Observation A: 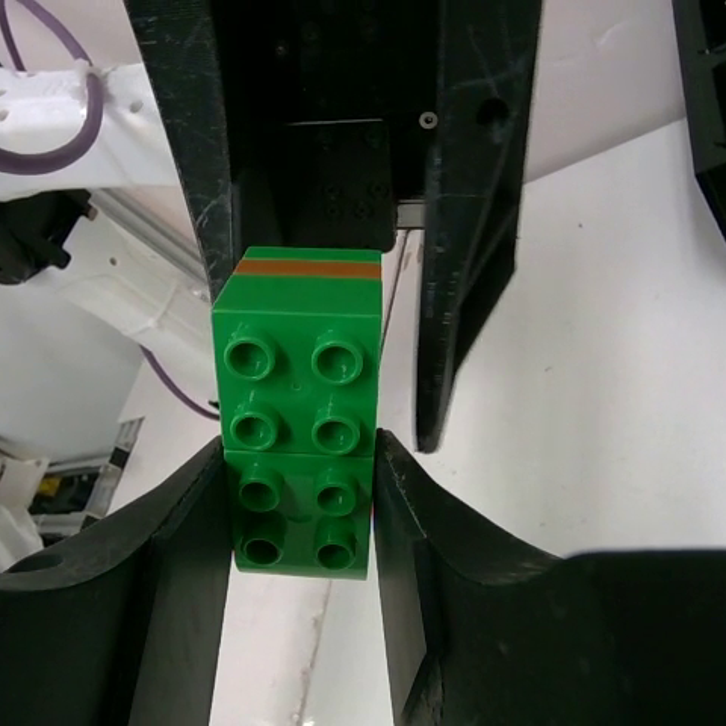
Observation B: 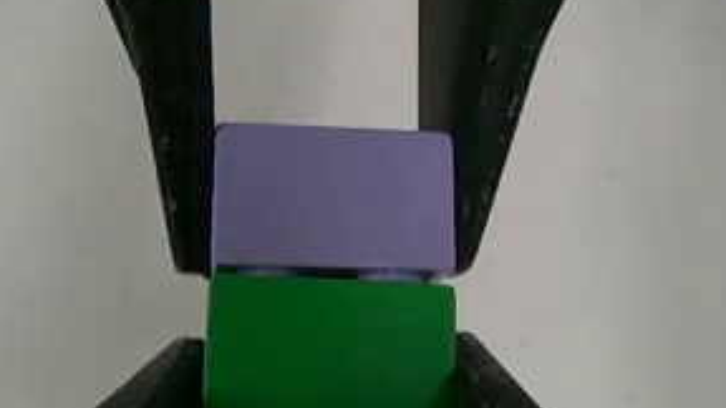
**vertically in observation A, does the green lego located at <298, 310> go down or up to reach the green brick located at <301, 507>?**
Down

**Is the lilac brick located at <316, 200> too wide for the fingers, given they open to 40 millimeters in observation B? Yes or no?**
No

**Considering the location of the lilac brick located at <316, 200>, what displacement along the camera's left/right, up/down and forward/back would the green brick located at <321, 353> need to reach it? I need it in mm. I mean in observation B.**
Left by 1 millimeter / up by 20 millimeters / forward by 4 millimeters

